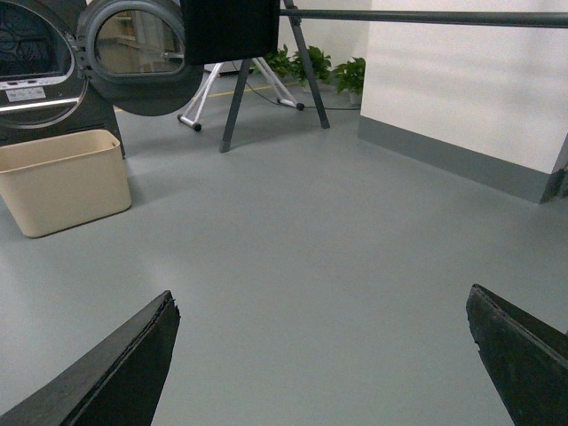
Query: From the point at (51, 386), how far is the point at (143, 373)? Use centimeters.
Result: The point at (51, 386) and the point at (143, 373) sit about 1.8 cm from each other.
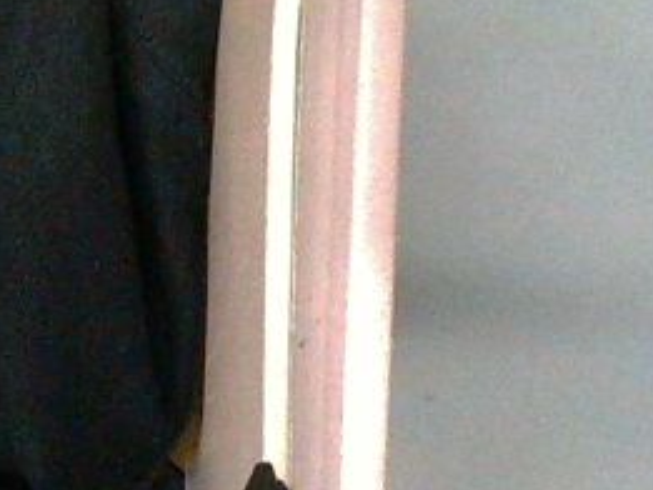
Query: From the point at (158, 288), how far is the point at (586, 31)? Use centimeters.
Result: The point at (158, 288) and the point at (586, 31) sit about 21.7 cm from each other.
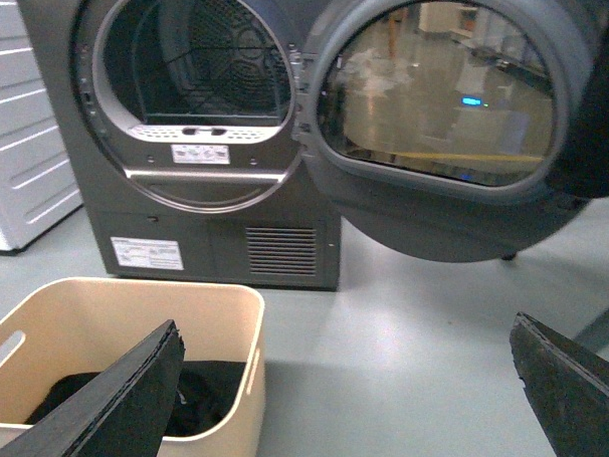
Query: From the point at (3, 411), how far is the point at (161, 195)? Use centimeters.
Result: The point at (3, 411) and the point at (161, 195) sit about 50.3 cm from each other.
